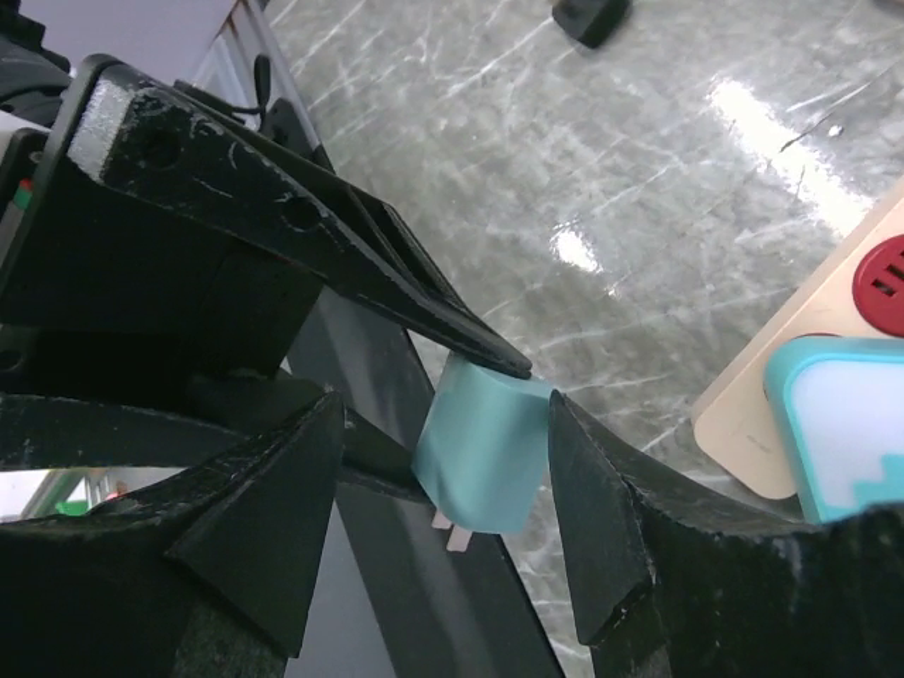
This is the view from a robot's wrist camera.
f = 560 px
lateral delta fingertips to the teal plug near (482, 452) It comes to 11 mm right.
